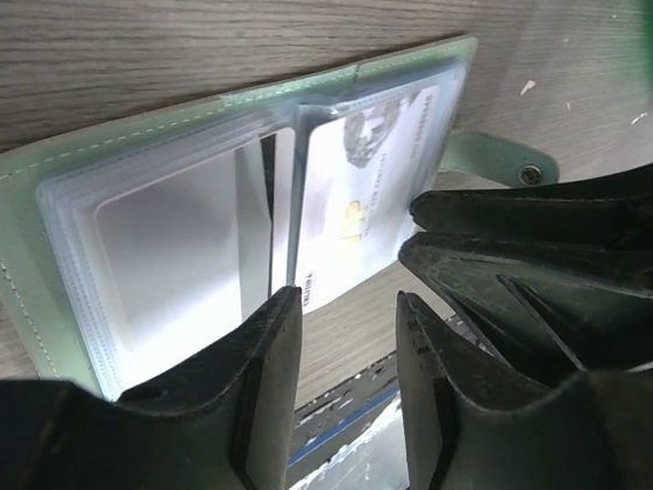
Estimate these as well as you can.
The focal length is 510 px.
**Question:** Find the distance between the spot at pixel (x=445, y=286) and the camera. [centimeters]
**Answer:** 18.3 cm.

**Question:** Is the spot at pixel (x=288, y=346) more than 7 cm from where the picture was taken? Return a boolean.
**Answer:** True

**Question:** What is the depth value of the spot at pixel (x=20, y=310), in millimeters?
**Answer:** 126 mm.

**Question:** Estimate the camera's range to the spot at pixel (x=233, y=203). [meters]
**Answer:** 0.134 m.

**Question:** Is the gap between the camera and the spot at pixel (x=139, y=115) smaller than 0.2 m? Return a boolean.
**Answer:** True

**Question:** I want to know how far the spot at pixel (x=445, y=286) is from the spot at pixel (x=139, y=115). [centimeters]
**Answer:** 11.8 cm.

